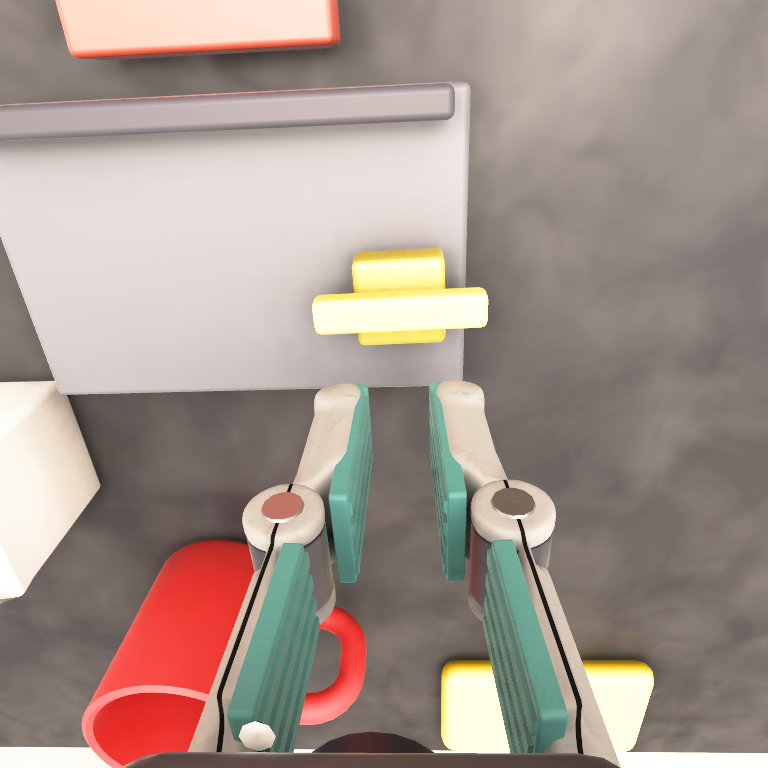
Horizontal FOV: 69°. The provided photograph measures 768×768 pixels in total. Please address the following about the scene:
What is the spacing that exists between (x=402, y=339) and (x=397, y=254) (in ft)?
0.08

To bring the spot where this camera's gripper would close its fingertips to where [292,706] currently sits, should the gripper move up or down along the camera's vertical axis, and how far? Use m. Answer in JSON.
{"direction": "down", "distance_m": 0.033}

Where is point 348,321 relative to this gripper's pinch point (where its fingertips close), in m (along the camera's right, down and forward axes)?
(-0.014, -0.034, 0.016)

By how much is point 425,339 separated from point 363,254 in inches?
1.20

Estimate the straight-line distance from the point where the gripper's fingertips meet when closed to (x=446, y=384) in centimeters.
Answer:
2.1

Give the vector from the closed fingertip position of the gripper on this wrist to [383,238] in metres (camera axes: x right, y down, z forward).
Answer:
(-0.004, -0.060, 0.027)

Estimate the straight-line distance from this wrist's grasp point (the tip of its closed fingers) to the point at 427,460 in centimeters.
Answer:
10.2

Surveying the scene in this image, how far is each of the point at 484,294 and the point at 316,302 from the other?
4.5 cm

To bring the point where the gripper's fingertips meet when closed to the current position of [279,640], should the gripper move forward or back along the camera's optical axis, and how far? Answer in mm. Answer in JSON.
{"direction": "back", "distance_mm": 54}

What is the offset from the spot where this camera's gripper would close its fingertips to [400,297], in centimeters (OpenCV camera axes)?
(0.1, -4.1, 1.4)

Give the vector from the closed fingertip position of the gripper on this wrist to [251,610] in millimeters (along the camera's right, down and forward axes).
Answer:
(-24, 17, -52)

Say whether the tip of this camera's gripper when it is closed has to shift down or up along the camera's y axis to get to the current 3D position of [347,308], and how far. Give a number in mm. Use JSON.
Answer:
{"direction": "up", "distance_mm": 38}

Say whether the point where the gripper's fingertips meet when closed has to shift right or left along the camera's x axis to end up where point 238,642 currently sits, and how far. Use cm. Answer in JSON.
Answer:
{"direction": "left", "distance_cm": 2.5}

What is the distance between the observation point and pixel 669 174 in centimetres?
17.7

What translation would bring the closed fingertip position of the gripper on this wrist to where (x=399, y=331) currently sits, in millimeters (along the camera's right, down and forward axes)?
(1, -33, 27)

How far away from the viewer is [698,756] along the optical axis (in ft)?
3.76

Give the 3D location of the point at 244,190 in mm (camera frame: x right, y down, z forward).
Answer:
(-40, -55, 157)

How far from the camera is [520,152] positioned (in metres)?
0.18

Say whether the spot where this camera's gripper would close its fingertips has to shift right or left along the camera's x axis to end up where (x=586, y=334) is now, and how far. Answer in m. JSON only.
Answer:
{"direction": "right", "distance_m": 0.071}

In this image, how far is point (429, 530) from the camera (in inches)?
10.02
